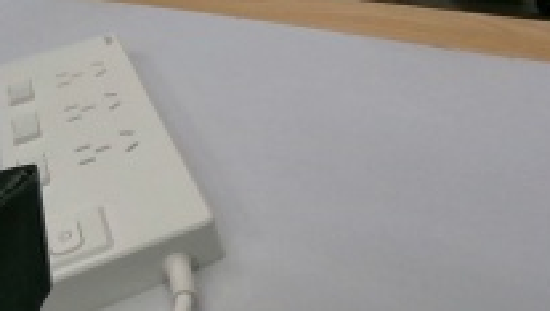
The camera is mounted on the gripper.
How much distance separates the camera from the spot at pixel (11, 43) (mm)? Close to 466 mm.
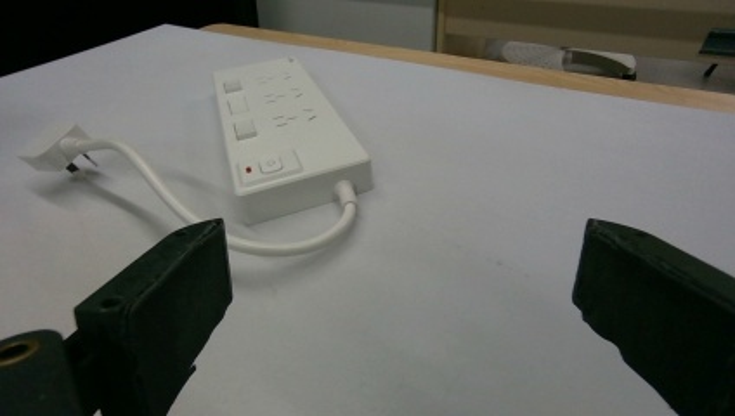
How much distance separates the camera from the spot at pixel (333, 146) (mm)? Close to 251 mm.
